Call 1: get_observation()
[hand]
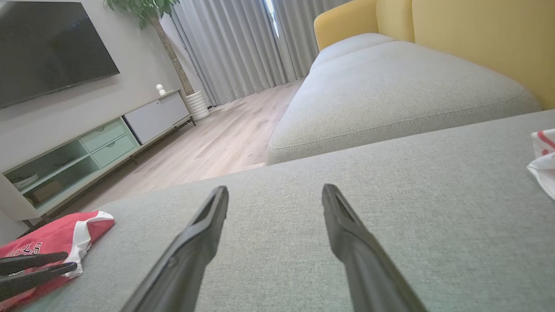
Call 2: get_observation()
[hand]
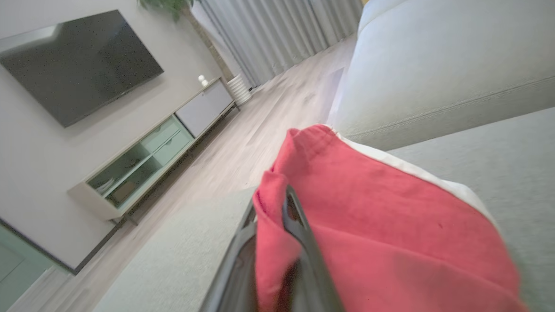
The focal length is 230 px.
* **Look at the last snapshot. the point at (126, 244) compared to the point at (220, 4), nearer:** point at (126, 244)
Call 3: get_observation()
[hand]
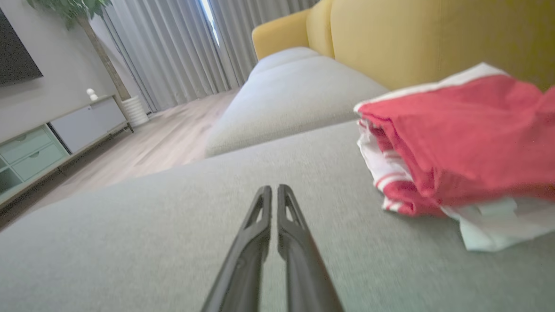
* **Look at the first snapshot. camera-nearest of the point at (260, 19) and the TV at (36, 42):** TV at (36, 42)
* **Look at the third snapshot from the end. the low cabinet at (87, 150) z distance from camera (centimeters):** 179
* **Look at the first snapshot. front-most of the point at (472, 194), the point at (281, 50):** point at (472, 194)
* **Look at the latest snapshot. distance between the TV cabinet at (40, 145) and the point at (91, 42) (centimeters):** 182
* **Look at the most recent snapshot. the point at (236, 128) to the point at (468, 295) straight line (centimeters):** 59
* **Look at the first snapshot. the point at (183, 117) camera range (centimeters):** 286
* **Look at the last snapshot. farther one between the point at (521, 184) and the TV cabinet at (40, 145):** TV cabinet at (40, 145)
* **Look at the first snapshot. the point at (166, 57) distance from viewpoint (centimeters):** 326
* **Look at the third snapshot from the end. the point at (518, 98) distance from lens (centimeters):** 42
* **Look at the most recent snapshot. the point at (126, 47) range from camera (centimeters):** 339
